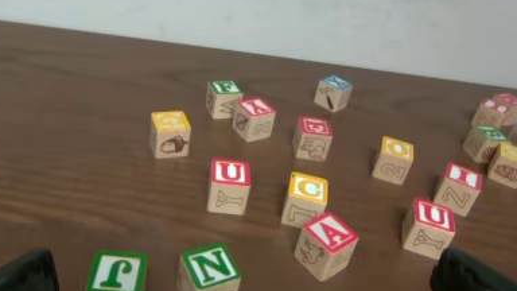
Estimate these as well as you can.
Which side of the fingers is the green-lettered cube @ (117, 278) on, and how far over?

2.7 inches to the left

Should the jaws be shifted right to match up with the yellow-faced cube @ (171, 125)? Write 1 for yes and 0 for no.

0

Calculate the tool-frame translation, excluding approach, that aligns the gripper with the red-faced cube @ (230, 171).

0.3 inches to the left, 4.6 inches down

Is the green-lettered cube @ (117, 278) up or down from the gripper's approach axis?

down

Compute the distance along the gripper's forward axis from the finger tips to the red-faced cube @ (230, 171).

8.6 inches

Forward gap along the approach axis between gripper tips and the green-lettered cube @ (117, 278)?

4.3 inches

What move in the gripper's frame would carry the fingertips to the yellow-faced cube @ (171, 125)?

2.4 inches to the left, 4.0 inches down, 10.6 inches forward

